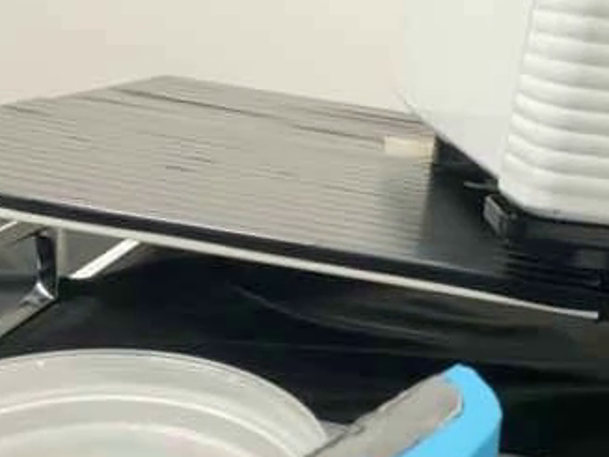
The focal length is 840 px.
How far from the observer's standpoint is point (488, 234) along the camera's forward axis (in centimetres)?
45.8

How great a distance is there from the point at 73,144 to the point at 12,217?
0.471ft

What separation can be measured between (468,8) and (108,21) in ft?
2.584

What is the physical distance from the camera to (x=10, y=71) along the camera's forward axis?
3.923 feet

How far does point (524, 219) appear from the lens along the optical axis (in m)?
0.338

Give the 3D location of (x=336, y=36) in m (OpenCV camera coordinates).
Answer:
(0.042, -0.244, 1.099)

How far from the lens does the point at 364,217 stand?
45.6cm

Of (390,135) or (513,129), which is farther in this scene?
(390,135)

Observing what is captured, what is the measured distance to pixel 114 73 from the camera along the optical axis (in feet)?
3.833

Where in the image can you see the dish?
[86, 448]

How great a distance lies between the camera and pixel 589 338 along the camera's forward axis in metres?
0.845

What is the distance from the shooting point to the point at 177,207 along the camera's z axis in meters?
0.425

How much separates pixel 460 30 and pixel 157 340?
0.392 meters

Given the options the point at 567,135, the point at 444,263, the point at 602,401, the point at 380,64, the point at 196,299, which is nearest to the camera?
the point at 567,135

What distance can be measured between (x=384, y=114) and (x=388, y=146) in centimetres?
28.4

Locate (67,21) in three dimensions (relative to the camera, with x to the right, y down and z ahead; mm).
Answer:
(-307, -268, 1162)

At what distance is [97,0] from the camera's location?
45.14 inches

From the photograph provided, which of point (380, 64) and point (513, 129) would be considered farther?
point (380, 64)
